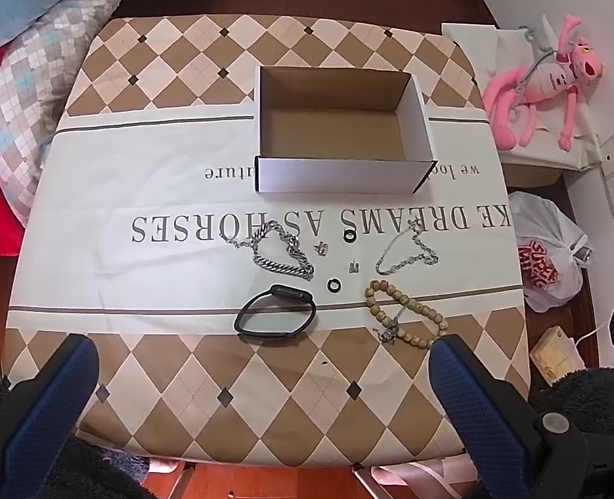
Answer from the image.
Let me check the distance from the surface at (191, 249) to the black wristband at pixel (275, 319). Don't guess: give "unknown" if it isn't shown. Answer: 11 cm
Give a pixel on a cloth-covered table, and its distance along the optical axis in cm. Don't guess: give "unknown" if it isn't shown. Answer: (160, 181), 42 cm
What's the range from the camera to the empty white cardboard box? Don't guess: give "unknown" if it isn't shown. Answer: 39 cm
